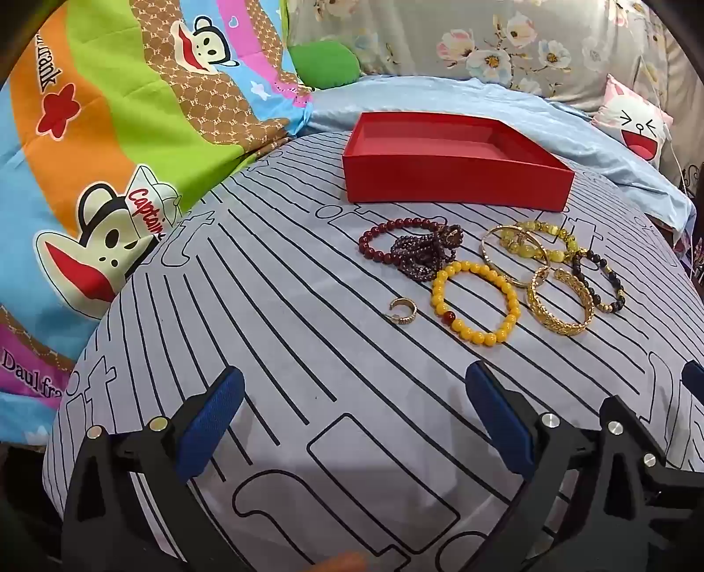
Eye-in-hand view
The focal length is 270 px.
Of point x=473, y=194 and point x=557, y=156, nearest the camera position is point x=473, y=194.
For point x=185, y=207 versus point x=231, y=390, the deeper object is point x=185, y=207.
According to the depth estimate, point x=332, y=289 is 18 centimeters from the camera.
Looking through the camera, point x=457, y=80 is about 87 centimeters away.
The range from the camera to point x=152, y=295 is 19 centimeters.
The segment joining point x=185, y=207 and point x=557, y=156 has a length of 65 centimeters.
